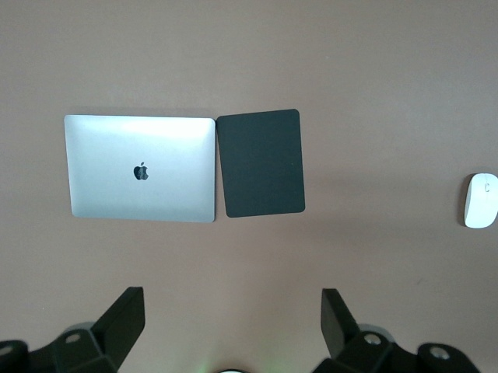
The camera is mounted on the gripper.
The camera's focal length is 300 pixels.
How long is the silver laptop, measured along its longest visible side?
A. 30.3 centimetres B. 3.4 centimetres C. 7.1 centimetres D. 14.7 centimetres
A.

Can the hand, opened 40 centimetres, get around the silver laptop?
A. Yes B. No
A.

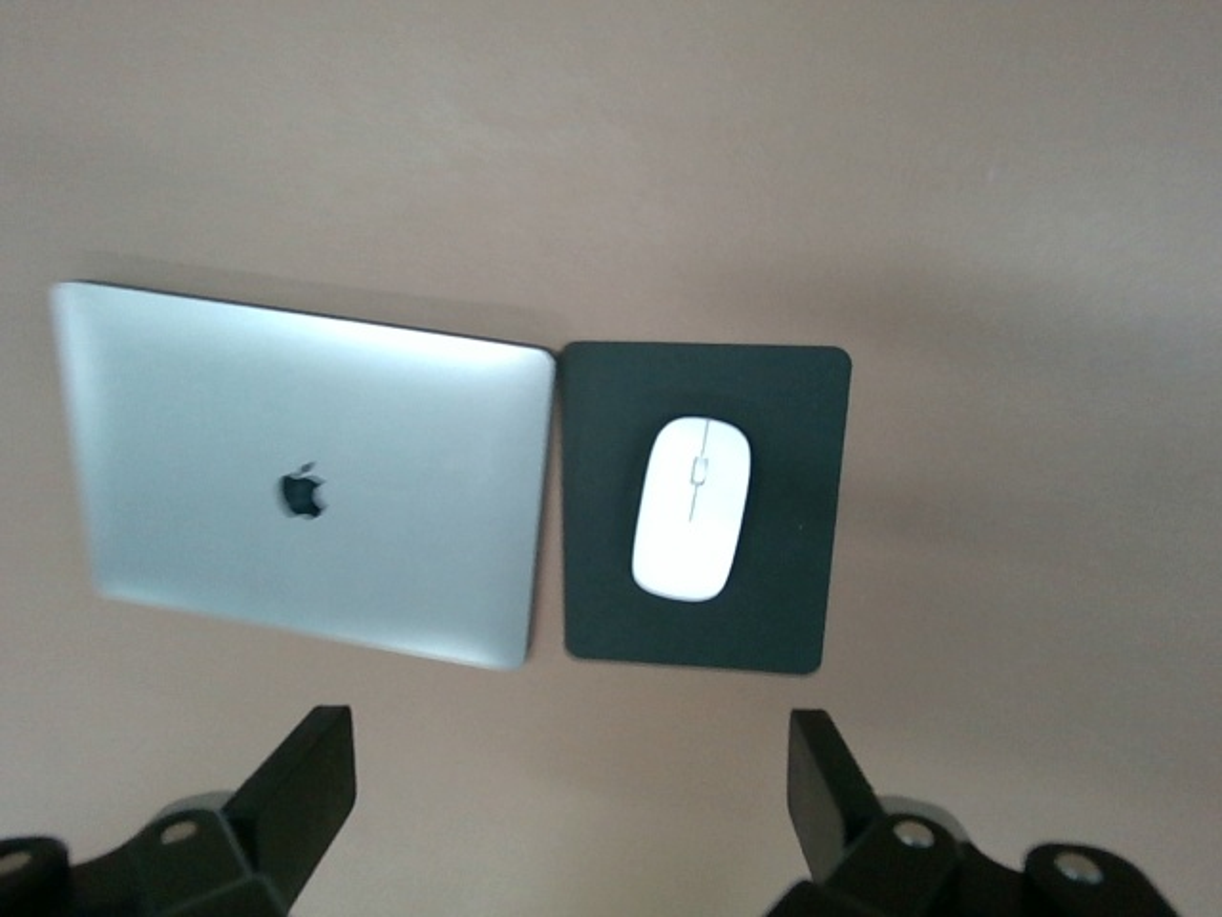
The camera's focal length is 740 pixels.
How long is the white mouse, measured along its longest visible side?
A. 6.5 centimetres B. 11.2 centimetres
B.

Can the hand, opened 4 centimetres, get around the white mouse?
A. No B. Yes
A.

